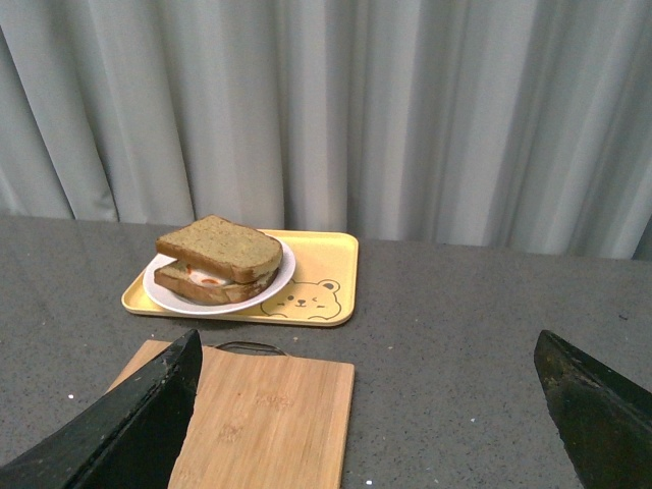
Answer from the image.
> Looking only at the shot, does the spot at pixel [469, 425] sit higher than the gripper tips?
No.
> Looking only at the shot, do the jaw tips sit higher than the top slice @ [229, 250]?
No.
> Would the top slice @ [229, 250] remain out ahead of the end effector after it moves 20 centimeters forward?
yes
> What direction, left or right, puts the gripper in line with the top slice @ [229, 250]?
In this image, the top slice @ [229, 250] sits on the gripper's left.
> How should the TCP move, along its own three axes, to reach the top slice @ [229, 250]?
Using the gripper's own axes, the move from the fingertips to the top slice @ [229, 250] is 13.4 centimeters to the left, 19.4 centimeters down and 37.7 centimeters forward.
